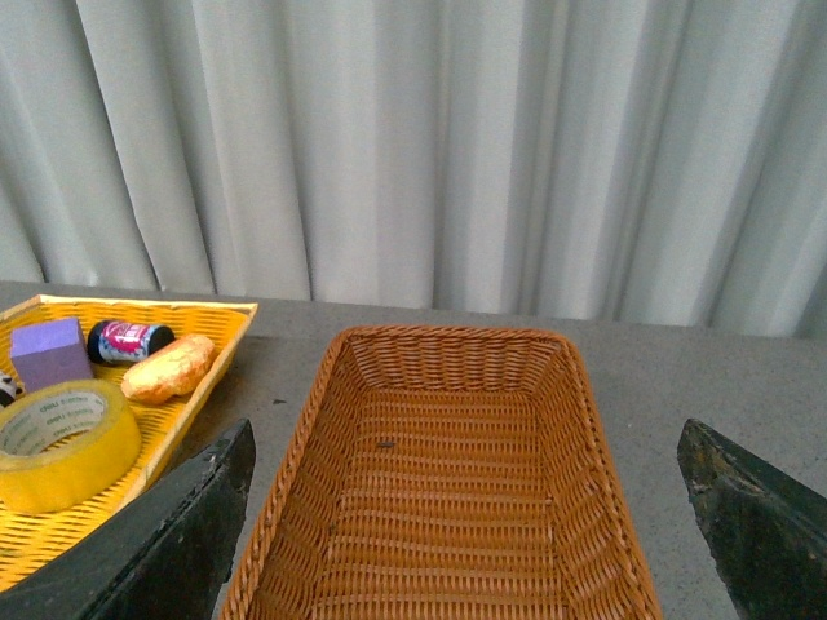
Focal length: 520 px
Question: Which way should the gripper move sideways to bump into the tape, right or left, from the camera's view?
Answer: left

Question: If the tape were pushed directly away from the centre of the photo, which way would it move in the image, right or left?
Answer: left

